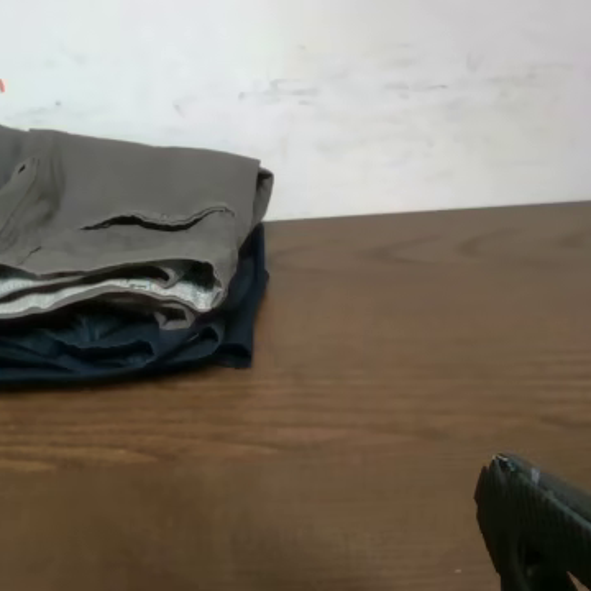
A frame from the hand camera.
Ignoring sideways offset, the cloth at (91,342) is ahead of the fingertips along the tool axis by 9 inches.
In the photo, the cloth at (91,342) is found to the left of the gripper.
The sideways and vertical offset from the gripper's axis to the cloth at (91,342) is 4 inches to the left and 4 inches down.
